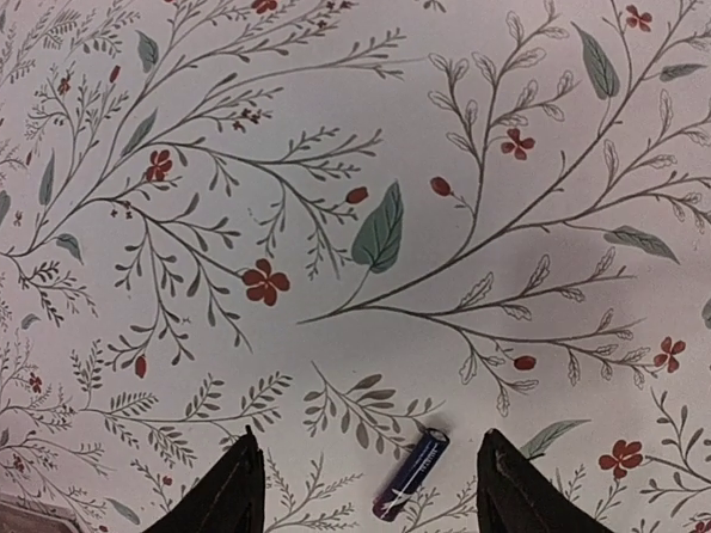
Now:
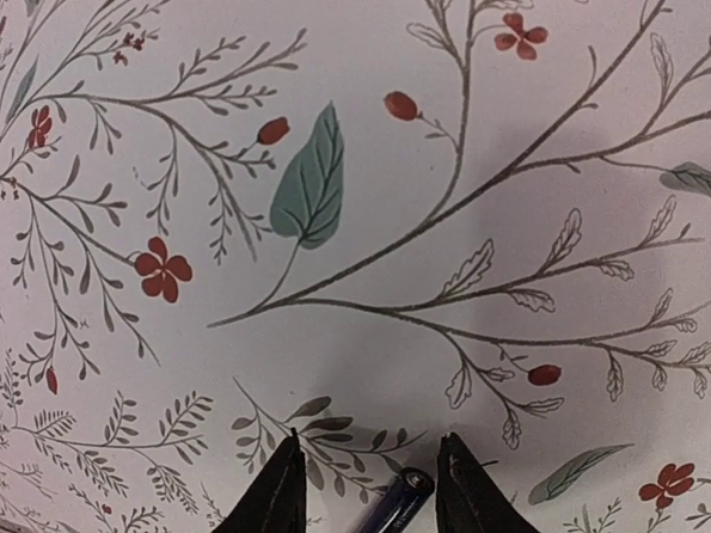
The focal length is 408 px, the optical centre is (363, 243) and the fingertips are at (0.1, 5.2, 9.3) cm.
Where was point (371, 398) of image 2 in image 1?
[409, 375]
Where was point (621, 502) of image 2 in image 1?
[585, 469]
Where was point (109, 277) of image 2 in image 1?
[217, 285]
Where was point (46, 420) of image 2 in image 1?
[124, 401]
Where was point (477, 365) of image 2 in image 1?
[480, 353]
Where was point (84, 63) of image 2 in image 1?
[205, 124]
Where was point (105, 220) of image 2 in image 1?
[219, 243]
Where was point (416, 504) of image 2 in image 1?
[435, 451]
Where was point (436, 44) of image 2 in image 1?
[464, 148]
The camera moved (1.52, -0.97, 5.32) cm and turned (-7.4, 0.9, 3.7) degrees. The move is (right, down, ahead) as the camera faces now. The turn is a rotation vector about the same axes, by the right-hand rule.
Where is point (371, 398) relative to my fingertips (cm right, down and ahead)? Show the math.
Match in image 1: (409, 375)
Lens distortion: small
Without the rotation = (409, 375) rotated by (7.4, -0.9, -3.7) degrees = (408, 316)
Shift in y = 316 − 398 = -82 px
Pixels from centre = 316 − 243 = 73 px
Depth = (focal length × move down − pixels from centre × move ahead) / shift = (408 × (-0.97) − 73 × 5.32) / (-82) = (-395.76 − 388.36) / (-82) = -784.12 / (-82) = 9.6 cm
Right of the camera ≈ 0.2 cm
Down from the camera ≈ 3.8 cm
Offset = (right, down, depth) − fingertips = (0.2, 3.8, 9.6) − (0.1, 5.2, 9.3) = (0.1, -1.4, 0.3) cm
Between the fingers? maybe
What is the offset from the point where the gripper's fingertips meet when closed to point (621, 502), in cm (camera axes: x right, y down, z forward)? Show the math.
Match in image 1: (585, 469)
Lens distortion: too large to triangulate
Depth by eye ≈ 8.7 cm
Right of the camera ≈ 7.6 cm
Down from the camera ≈ 7.6 cm
Offset = (right, down, depth) − fingertips = (7.6, 7.6, 8.7) − (0.1, 5.2, 9.3) = (7.5, 2.4, -0.6) cm
Between the fingers? no
